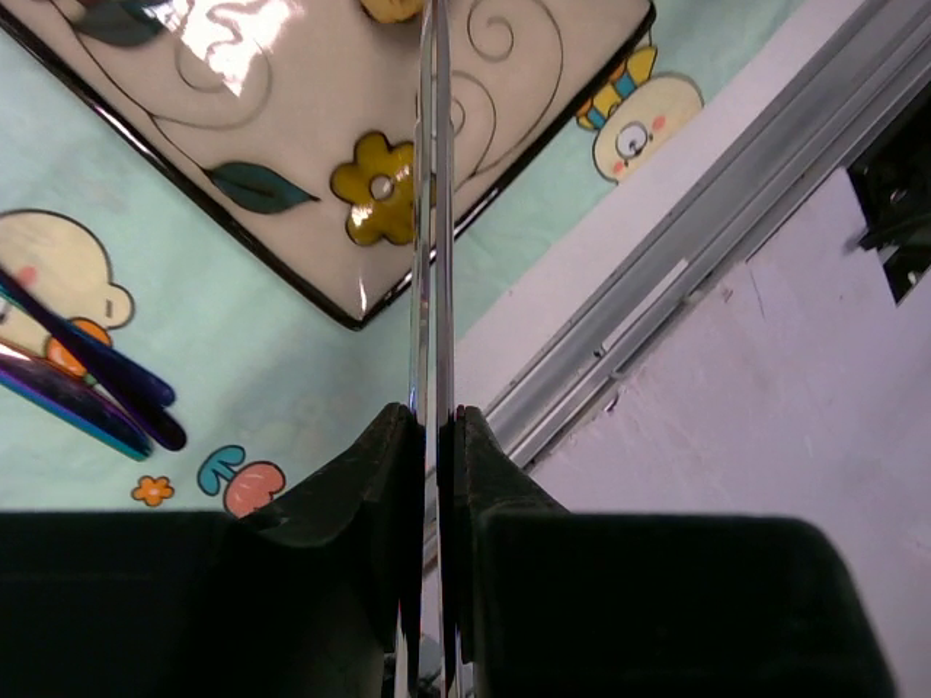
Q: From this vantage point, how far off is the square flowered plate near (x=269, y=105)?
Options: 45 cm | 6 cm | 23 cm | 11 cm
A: 23 cm
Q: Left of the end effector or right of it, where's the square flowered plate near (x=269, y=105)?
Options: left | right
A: left
